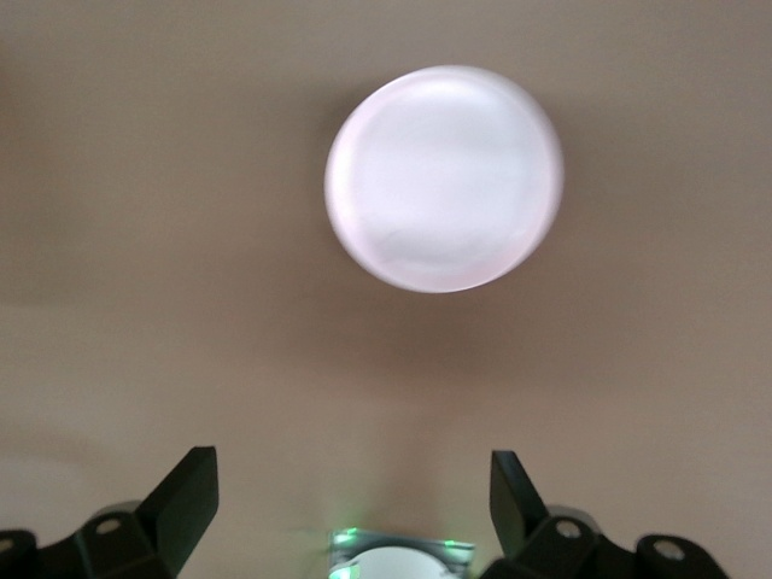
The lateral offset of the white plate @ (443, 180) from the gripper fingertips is 5.9cm to the right.
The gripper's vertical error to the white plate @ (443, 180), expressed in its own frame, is 12.6cm up.
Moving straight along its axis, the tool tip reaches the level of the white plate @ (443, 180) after 24.8cm.
